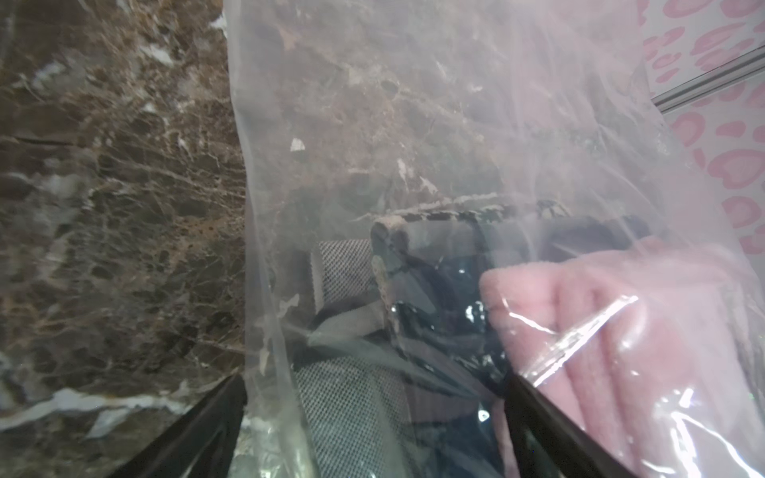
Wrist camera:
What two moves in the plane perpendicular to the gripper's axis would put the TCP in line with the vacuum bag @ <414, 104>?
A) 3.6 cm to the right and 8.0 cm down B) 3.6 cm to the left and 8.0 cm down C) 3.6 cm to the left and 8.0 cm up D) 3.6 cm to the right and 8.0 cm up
D
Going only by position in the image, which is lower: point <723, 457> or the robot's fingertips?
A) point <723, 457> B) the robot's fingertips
A
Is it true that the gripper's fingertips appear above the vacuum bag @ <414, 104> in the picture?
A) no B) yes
A
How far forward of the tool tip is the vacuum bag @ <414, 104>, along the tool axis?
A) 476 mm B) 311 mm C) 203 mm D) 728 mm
C
